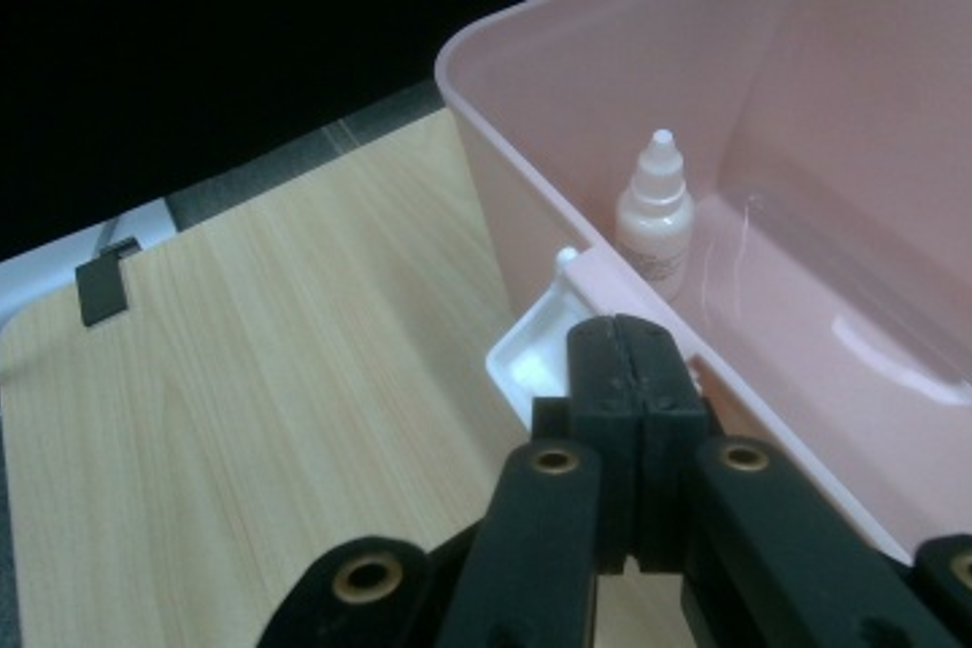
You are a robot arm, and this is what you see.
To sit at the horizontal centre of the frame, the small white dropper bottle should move left.
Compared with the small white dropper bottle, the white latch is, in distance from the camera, closer.
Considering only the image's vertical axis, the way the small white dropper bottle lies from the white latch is up.
